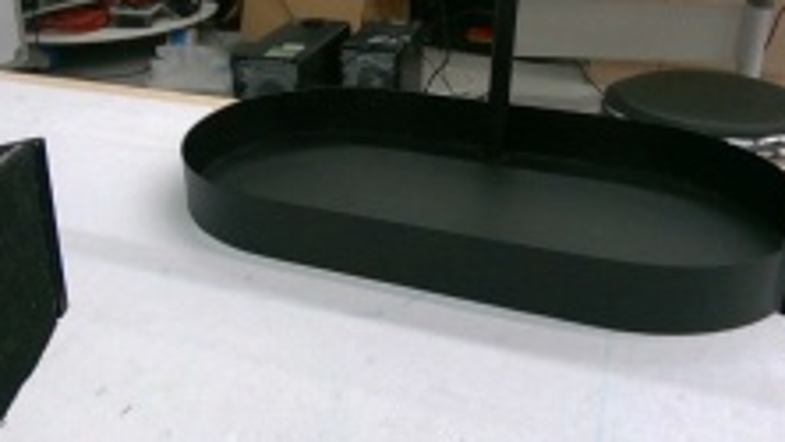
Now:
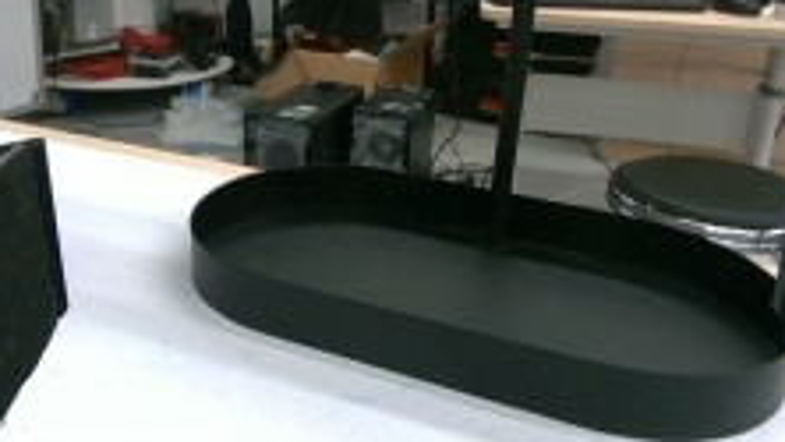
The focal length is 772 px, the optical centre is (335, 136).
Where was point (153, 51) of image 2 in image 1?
[134, 0]
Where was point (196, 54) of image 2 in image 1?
[178, 1]
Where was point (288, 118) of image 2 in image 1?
[275, 58]
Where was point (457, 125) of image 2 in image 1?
[446, 56]
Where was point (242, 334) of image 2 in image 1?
[242, 258]
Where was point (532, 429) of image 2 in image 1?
[544, 332]
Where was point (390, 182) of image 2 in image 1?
[386, 100]
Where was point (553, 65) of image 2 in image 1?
out of view
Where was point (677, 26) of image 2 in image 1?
out of view
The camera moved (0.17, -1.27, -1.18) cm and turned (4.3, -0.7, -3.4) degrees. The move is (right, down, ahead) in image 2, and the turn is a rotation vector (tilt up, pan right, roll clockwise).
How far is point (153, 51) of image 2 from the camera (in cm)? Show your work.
Match in image 1: (134, 0)
Lens distortion: small
Corrected for the turn = (134, 0) rotated by (-4.3, 0.7, 3.4) degrees = (153, 48)
Disparity in y = 48 - 51 = -3 px, too small to triangulate
Depth ≈ 300.4 cm
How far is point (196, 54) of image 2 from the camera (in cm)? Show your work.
Match in image 1: (178, 1)
Lens distortion: small
Corrected for the turn = (178, 1) rotated by (-4.3, 0.7, 3.4) degrees = (196, 52)
Disparity in y = 52 - 54 = -2 px, too small to triangulate
Depth ≈ 319.3 cm
